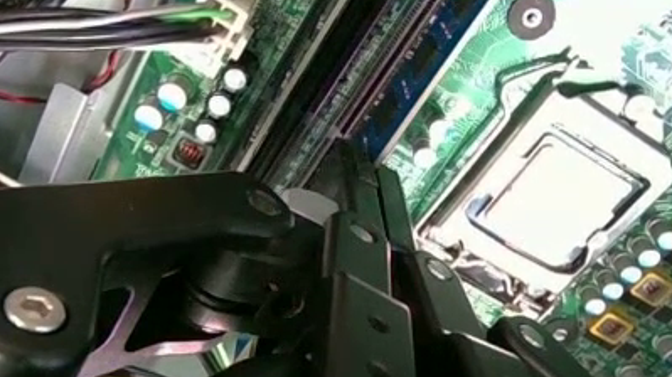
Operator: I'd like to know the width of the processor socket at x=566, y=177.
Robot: About 0.056 m
